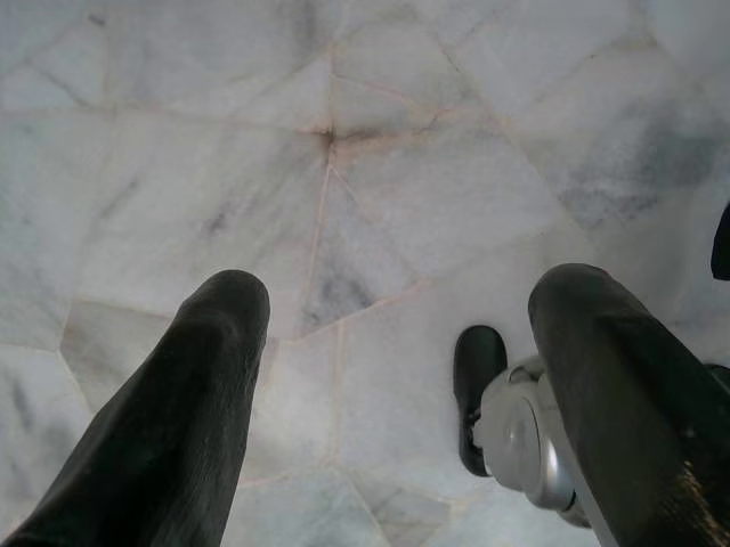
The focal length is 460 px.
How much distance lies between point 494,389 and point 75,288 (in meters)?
0.626

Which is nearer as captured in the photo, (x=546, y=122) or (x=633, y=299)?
(x=633, y=299)

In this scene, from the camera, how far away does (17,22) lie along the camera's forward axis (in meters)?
0.774

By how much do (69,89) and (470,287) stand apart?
713 mm

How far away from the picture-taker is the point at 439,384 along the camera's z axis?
0.606 m

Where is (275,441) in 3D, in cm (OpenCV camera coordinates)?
(-12.2, 22.4, 61.8)

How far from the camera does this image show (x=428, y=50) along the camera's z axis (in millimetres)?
662

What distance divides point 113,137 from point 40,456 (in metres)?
0.486

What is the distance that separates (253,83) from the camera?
683 mm

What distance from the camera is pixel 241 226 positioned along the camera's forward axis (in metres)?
0.657

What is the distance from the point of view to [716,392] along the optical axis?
0.199 feet

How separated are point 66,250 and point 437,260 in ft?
1.831

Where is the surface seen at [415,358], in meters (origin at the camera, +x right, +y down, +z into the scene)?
(0.068, 0.109, 0.612)

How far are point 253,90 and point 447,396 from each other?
527 millimetres

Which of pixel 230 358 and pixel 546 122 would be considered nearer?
pixel 230 358

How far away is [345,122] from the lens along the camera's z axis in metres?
0.660

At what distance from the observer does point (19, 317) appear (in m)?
0.680

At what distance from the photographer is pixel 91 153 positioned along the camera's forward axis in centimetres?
70.4

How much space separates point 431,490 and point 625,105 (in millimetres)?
592

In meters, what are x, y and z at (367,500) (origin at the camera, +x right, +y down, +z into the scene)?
(0.004, 0.297, 0.602)
